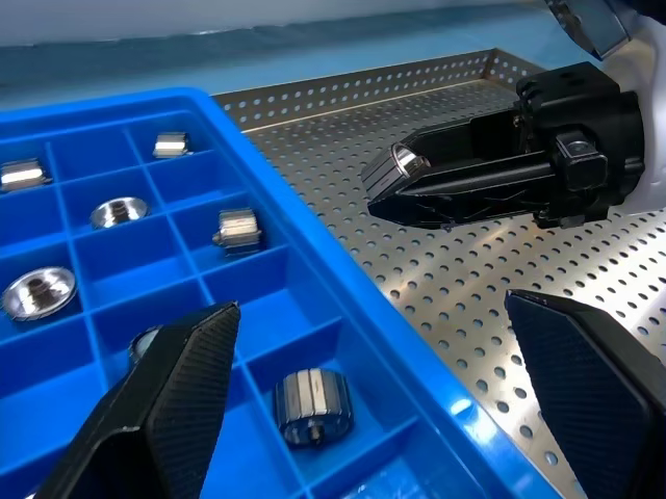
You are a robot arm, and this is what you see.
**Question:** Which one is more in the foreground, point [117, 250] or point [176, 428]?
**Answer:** point [176, 428]

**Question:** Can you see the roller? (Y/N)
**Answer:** Y

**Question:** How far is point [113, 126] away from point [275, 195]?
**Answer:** about 5.2 inches

